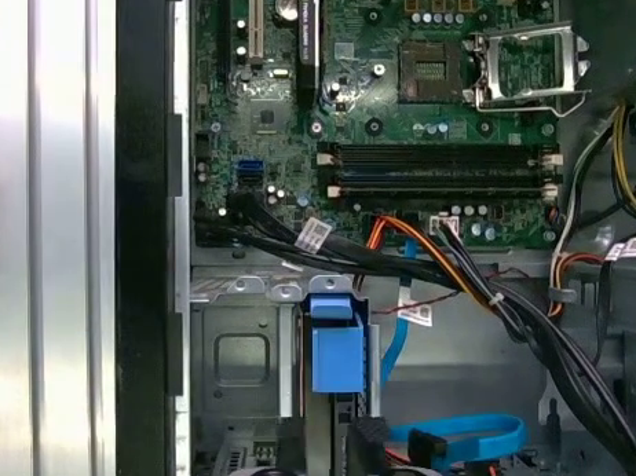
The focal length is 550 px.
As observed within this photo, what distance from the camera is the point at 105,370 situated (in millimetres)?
372

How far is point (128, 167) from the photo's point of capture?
0.200 m

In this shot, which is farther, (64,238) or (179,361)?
(64,238)

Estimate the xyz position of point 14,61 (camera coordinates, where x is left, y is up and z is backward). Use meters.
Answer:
(0.211, 0.123, -0.367)

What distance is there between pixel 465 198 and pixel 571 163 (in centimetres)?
8.6

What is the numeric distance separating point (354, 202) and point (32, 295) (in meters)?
0.231

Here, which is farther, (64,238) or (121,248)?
(64,238)

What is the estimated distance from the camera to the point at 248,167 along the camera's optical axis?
1.161 feet

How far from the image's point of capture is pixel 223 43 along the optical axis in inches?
14.00

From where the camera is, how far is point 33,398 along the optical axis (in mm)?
369

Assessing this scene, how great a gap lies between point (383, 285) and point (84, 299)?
0.679 ft

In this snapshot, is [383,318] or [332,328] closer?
[332,328]

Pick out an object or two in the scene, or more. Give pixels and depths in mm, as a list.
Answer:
- disk (336, 350): 222 mm

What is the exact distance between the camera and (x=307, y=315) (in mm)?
225

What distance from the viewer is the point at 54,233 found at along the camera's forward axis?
370mm

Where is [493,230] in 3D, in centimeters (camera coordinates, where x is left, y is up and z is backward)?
(-11.5, 0.5, -36.3)

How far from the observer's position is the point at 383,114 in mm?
368

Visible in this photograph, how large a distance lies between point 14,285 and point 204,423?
0.162 meters
